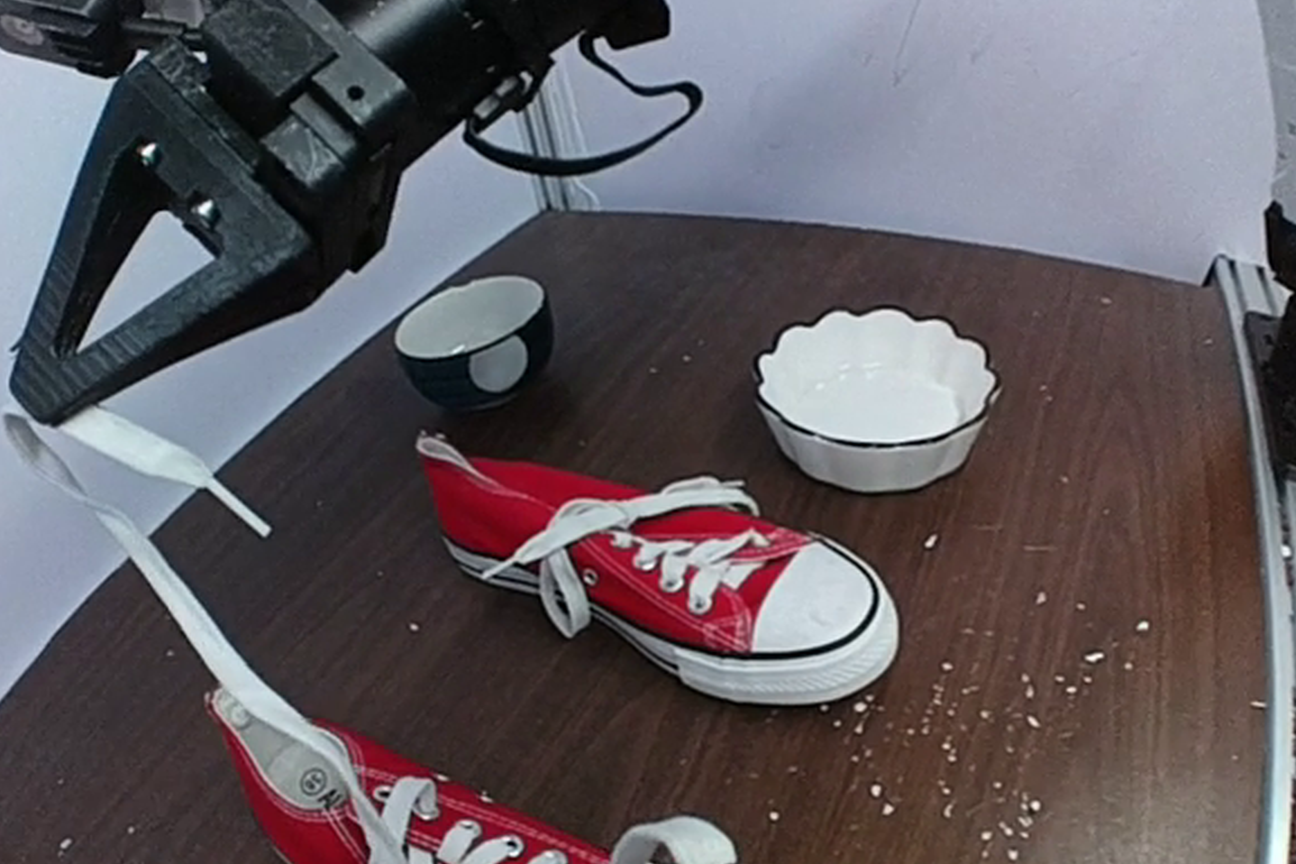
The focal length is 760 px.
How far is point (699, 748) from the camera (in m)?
0.310
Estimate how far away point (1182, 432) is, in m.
0.404
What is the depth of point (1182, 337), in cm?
47.5
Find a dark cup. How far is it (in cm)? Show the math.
Pixel: (475, 339)
Endpoints: (404, 367), (550, 324)
Size in pixels = √((550 − 404)² + (367 − 324)²) = 152 px
Physical size ≈ 10.3 cm
Distance from the camera = focal length × physical size / size in pixels = 760 × 10.3 / 152 = 51.5 cm
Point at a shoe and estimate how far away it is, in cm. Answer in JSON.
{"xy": [764, 613], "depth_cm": 30.0}
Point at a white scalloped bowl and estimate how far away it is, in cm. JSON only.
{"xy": [874, 400], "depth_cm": 45.1}
